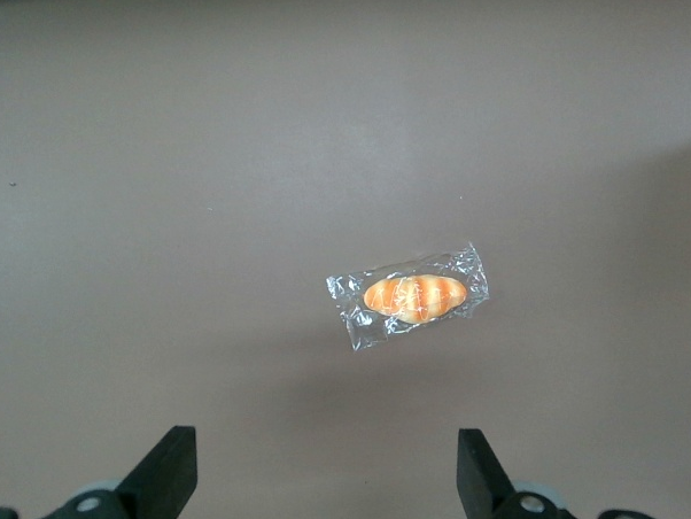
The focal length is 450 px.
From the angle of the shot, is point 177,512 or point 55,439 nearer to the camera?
point 177,512

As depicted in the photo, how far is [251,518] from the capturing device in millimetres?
620

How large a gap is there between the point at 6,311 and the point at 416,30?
673 mm

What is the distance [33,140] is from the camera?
608 millimetres

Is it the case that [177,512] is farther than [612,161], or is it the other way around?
[612,161]

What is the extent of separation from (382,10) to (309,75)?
128 millimetres

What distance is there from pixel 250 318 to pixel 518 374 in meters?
0.376

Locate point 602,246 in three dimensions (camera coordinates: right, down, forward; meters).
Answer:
(0.350, -0.018, 0.596)

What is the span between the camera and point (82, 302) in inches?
24.22

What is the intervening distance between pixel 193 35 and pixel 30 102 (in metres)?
0.236

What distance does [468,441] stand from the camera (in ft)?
0.434

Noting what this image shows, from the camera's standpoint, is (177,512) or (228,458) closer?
(177,512)

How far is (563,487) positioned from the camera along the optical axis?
1.991 ft

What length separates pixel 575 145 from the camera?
1.942ft

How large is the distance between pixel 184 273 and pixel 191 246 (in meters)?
0.039

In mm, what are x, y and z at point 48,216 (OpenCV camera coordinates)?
(-402, -58, 612)

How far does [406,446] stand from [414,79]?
498 millimetres

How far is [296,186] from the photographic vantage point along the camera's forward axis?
603mm

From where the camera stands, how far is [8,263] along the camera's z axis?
2.020 ft

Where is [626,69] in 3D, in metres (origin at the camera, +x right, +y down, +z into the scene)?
(0.374, -0.253, 0.586)

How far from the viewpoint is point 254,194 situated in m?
0.604
